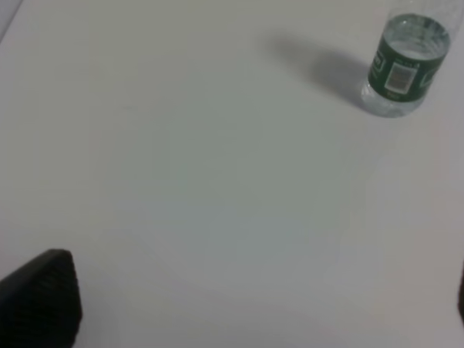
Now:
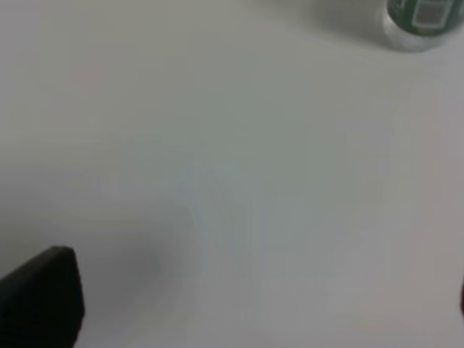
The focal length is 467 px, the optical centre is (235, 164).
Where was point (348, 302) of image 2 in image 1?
[295, 262]
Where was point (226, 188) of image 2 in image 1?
[218, 164]
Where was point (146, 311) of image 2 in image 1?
[124, 233]
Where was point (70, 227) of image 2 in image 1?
[77, 159]
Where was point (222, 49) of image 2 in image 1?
[239, 77]
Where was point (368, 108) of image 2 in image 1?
[341, 140]
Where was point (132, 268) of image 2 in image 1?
[122, 200]
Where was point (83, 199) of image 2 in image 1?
[95, 143]
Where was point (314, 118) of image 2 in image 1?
[299, 136]
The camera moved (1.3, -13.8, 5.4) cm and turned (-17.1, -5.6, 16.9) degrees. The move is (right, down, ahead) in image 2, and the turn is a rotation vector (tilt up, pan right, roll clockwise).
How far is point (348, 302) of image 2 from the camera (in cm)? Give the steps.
Match in image 1: (295, 262)
Lens distortion: small
Without the rotation = (295, 262) rotated by (17.1, 5.6, -16.9) degrees = (347, 95)
Shift in y = 95 − 302 = -207 px
Pixels from centre = 95 − 164 = -69 px
Depth = (focal length × move down − pixels from centre × move ahead) ÷ shift = (467 × (-13.8) − (-69) × 5.4) ÷ (-207) = (-6444.6 − (-372.6)) ÷ (-207) = -6072 ÷ (-207) = 29.3 cm
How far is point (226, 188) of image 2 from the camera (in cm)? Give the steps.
Match in image 1: (218, 164)
Lens distortion: small
Without the rotation = (218, 164) rotated by (17.1, 5.6, -16.9) degrees = (243, 21)
Shift in y = 21 − 188 = -167 px
Pixels from centre = 21 − 164 = -143 px
Depth = (focal length × move down − pixels from centre × move ahead) ÷ shift = (467 × (-13.8) − (-143) × 5.4) ÷ (-167) = (-6444.6 − (-772.2)) ÷ (-167) = -5672.4 ÷ (-167) = 34.0 cm
